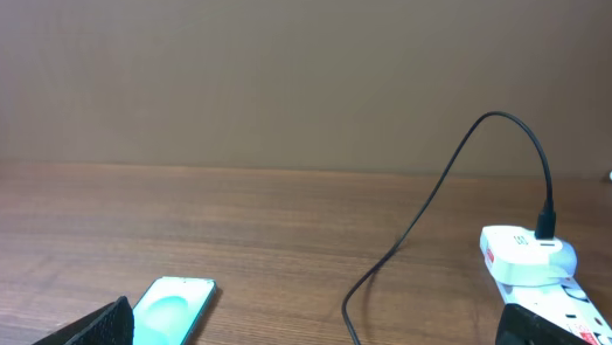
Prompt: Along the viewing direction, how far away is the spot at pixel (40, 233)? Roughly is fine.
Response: 51 cm

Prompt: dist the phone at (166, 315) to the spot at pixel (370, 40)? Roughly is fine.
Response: 44 cm

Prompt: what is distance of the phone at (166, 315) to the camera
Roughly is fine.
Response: 35 cm

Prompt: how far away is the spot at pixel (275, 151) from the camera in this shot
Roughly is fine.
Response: 66 cm

